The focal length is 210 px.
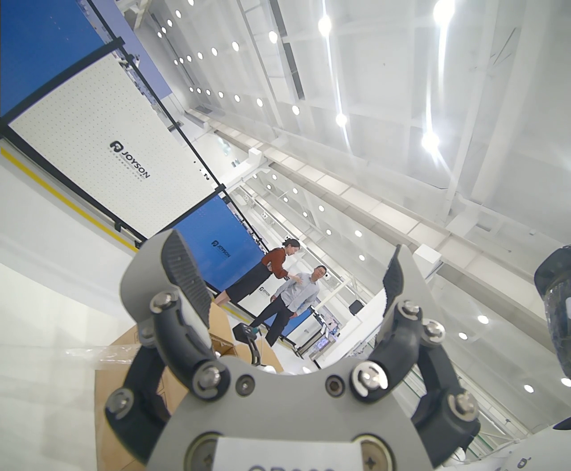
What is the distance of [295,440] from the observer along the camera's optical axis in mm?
46

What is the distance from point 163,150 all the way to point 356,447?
2.52 meters

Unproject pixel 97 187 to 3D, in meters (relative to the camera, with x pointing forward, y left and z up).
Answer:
(1.868, 1.778, 0.442)

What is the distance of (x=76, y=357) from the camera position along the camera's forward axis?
379 millimetres

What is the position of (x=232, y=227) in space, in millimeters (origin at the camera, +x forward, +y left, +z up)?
(2962, 811, 112)

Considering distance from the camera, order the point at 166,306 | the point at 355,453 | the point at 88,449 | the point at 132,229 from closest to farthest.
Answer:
1. the point at 355,453
2. the point at 166,306
3. the point at 88,449
4. the point at 132,229

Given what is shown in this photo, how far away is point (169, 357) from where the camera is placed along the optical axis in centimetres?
6.1

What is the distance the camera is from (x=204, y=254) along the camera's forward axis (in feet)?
9.51

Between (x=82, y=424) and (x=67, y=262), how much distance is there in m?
1.53

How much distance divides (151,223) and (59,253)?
103.0 cm

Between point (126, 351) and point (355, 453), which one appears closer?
point (355, 453)

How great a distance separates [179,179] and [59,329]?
215.9 cm

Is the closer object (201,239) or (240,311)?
(201,239)

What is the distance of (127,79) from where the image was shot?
63.66 inches

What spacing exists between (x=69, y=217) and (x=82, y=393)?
1.95m

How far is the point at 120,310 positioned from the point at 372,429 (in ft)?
6.40

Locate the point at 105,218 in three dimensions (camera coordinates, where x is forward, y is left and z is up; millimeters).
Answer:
(2074, 1888, 171)

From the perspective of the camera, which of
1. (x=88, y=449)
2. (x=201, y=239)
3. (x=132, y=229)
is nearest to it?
(x=88, y=449)

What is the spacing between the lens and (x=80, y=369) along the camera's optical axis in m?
0.37

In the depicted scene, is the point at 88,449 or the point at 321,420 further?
the point at 88,449

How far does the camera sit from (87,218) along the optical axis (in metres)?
1.83

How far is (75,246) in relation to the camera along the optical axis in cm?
147.8

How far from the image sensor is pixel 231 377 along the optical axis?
58mm
